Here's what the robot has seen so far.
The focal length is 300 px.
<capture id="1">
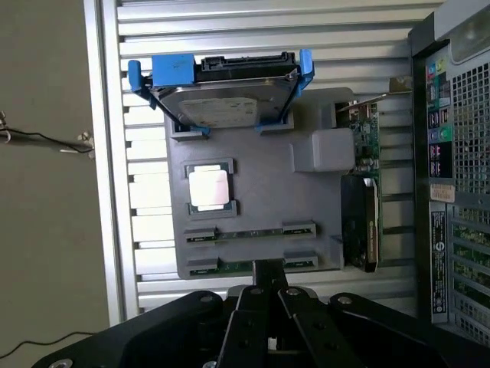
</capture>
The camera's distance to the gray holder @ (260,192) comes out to 14 inches.
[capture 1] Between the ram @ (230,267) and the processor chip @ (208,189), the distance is 4 inches.
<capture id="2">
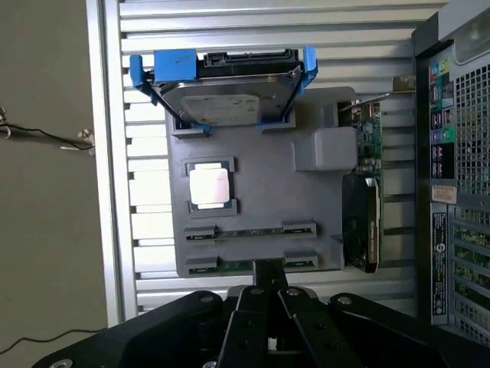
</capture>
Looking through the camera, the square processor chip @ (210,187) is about 13 inches away.
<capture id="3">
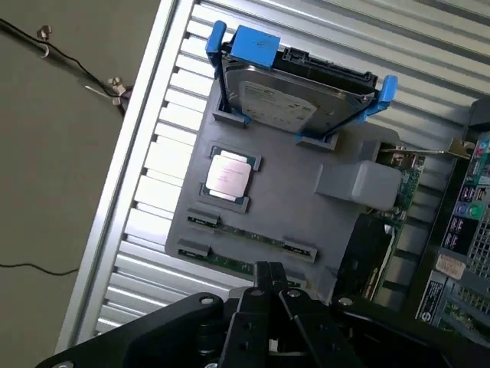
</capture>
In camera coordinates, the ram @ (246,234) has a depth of 13 inches.
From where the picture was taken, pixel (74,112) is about 48 inches away.
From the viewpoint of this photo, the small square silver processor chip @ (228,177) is 13 inches away.
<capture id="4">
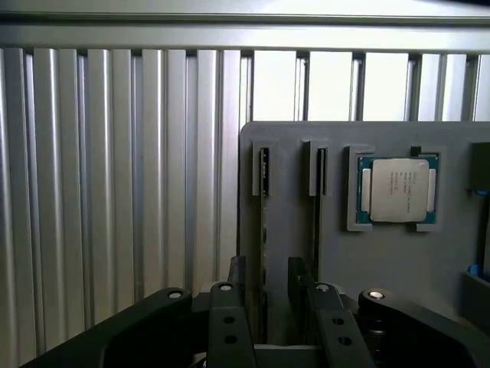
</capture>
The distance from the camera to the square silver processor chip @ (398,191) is 8 inches.
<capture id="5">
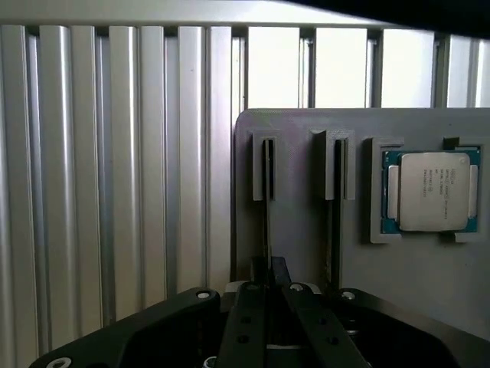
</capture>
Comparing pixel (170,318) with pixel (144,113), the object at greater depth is pixel (144,113).
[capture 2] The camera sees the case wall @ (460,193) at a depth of 12 inches.
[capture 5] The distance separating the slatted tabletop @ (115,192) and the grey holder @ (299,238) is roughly 4 inches.
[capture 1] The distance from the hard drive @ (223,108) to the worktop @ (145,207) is 7 inches.
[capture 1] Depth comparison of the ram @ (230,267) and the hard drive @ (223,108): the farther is the ram.
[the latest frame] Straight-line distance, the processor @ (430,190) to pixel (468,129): 2 inches.
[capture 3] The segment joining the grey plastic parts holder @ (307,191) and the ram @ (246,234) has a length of 3 inches.
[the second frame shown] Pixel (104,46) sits 14 inches from the camera.
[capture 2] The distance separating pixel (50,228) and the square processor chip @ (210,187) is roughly 48 inches.
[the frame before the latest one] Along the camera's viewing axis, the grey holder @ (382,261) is 9 inches out.
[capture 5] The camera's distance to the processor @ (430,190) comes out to 6 inches.
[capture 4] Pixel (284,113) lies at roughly 9 inches from the camera.
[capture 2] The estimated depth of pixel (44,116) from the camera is 49 inches.
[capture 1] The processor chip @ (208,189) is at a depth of 13 inches.
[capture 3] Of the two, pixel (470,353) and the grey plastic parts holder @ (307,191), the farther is the grey plastic parts holder @ (307,191).
